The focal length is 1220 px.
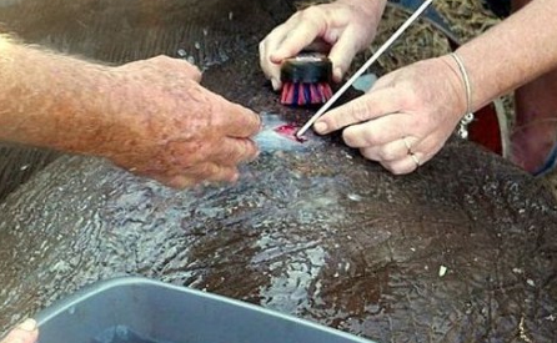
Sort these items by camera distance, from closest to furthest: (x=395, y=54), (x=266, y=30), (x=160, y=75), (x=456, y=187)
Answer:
(x=160, y=75)
(x=456, y=187)
(x=266, y=30)
(x=395, y=54)

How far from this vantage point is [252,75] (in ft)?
7.00

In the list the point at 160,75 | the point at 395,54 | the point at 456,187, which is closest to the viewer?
the point at 160,75

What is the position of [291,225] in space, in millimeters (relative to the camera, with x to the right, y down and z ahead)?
(19, 76, 1729)

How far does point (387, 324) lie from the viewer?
162 cm

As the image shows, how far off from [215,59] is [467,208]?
70cm

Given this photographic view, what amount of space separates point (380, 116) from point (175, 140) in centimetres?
36

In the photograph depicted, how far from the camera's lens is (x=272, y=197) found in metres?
1.77

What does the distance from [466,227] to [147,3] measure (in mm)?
817

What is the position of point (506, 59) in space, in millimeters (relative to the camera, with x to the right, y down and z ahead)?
(349, -172, 1868)

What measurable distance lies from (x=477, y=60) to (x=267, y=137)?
34 centimetres

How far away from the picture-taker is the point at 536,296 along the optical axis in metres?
1.73

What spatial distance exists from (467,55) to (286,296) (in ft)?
1.65

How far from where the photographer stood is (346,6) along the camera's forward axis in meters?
2.11

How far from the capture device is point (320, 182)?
179 cm

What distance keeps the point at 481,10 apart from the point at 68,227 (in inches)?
81.9

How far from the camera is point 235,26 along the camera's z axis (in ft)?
7.96

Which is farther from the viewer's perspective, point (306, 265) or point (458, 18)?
point (458, 18)

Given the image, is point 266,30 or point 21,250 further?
point 266,30

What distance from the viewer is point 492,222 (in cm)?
185

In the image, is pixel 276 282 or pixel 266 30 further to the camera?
pixel 266 30

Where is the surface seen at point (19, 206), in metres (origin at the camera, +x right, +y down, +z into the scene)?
(-0.39, 0.05, 1.86)

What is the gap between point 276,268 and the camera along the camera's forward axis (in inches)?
65.4
